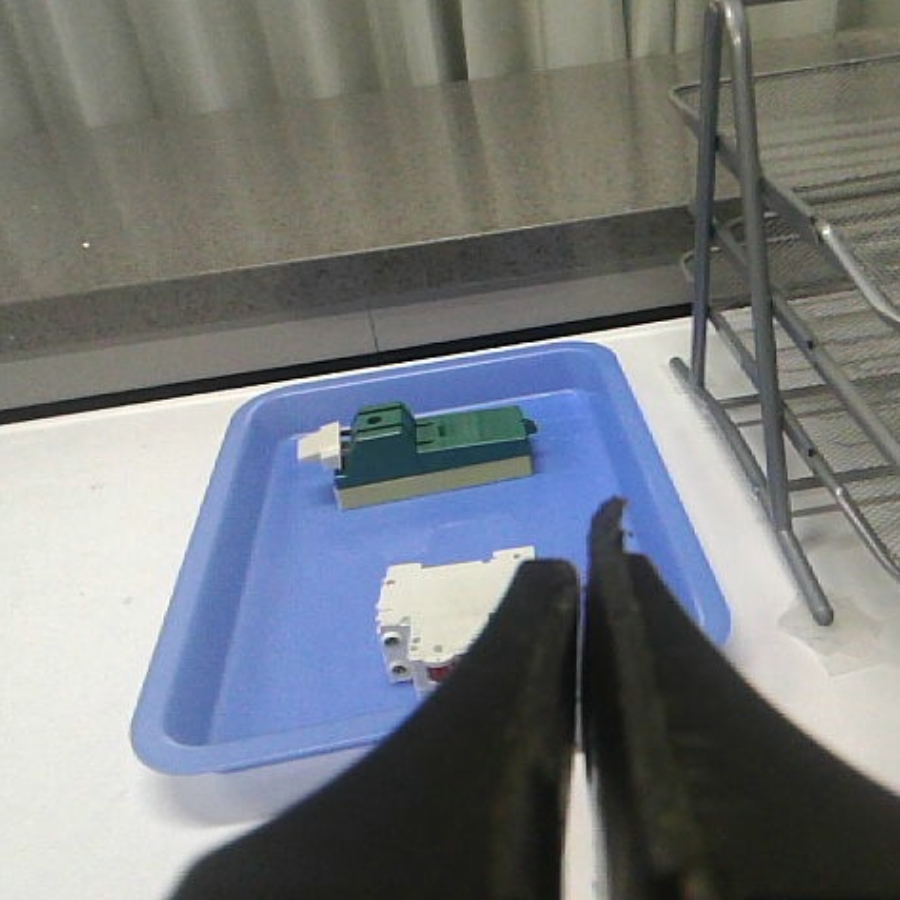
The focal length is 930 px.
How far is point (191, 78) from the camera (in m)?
1.139
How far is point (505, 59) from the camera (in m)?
1.204
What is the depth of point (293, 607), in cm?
49.6
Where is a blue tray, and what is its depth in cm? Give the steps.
Pixel: (265, 666)
Opposite edges: (168, 611), (663, 467)
Size in the image = sqrt((663 - 168)**2 + (611 - 467)**2) = 516 px
True size ~ 26.7 cm
Depth = focal length * true size / size in the image = 930 * 26.7 / 516 = 48.1 cm
